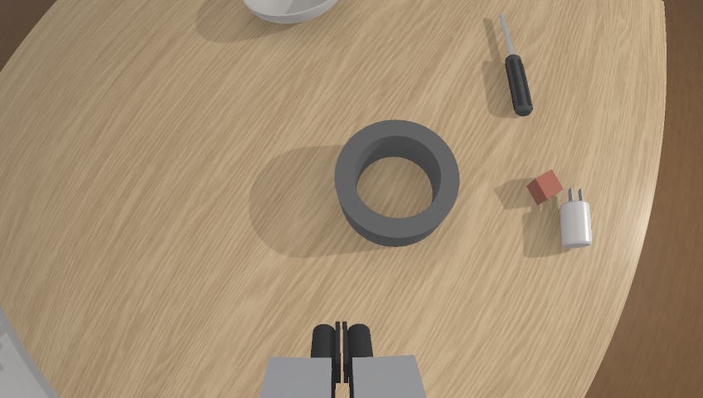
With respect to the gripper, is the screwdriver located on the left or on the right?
right
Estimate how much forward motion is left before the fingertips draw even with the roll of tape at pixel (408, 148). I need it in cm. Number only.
22.9
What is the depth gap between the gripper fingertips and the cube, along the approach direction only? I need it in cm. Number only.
19.8
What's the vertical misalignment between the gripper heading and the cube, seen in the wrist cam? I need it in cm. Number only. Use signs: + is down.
-0.5
